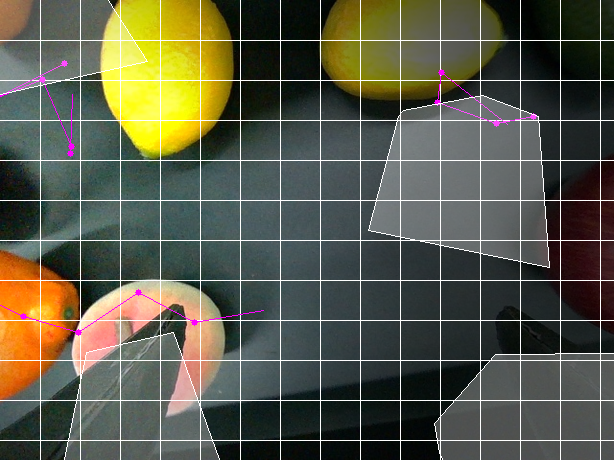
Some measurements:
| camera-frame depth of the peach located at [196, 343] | 208 millimeters. |
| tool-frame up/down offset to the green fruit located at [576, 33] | Up: 63 millimeters. |
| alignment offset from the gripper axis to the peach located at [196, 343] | Left: 69 millimeters; down: 86 millimeters. |
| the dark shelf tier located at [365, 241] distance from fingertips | 126 millimeters. |
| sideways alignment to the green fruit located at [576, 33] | Right: 104 millimeters. |
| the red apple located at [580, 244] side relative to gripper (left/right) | Right. |
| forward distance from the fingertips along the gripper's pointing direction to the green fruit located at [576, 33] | 104 millimeters. |
